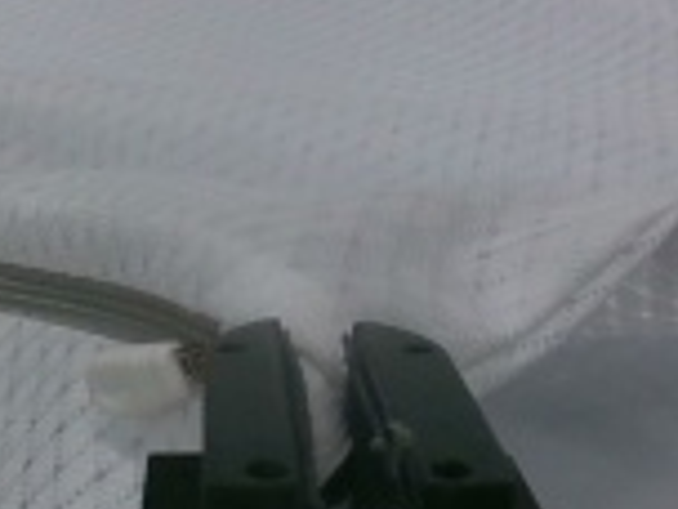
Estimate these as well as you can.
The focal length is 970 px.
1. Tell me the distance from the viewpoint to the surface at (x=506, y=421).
20.0 cm, roughly.
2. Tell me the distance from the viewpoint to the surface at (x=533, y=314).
15.7 cm, roughly.
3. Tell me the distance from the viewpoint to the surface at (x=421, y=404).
9.2 cm, roughly.
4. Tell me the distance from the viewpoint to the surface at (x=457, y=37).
27.4 cm, roughly.
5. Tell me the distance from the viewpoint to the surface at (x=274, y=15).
28.8 cm, roughly.
